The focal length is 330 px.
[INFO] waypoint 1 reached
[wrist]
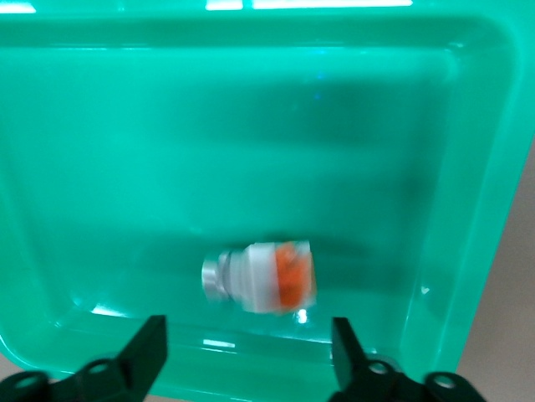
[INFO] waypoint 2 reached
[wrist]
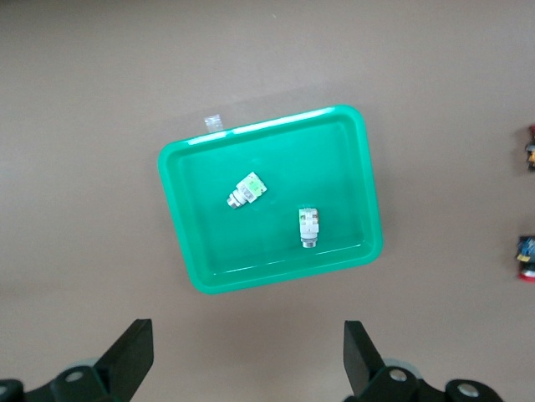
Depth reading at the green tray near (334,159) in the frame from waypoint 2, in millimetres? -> 534
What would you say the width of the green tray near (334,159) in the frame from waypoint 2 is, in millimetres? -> 329
